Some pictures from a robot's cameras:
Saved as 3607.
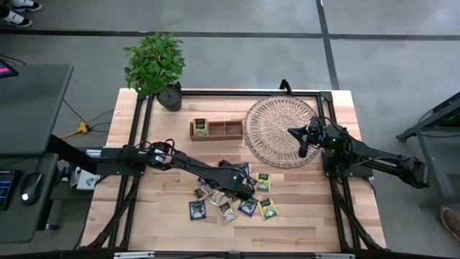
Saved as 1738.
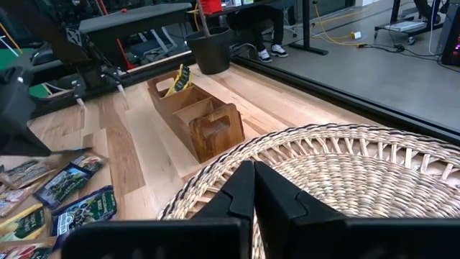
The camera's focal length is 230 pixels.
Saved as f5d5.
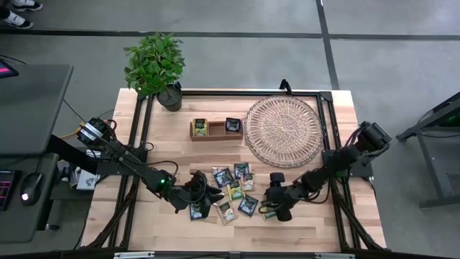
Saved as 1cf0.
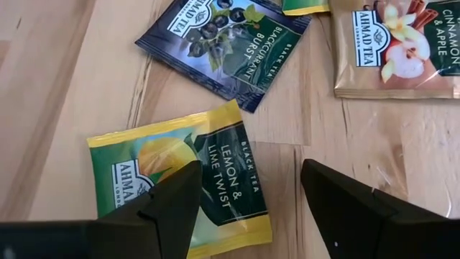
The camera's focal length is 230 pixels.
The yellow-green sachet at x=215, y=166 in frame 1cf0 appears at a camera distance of 107 millimetres.
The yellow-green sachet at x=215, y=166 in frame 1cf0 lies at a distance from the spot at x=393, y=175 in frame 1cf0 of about 84 millimetres.
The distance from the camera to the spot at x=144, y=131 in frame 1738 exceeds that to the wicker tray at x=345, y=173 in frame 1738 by 173 millimetres.
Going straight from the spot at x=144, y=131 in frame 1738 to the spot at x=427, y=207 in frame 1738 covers 415 millimetres.
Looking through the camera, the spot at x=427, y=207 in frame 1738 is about 210 millimetres away.
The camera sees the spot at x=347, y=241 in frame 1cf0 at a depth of 73 millimetres.
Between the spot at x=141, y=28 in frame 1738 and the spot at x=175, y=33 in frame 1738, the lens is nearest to the spot at x=141, y=28 in frame 1738.
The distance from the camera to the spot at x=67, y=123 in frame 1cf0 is 122 millimetres.
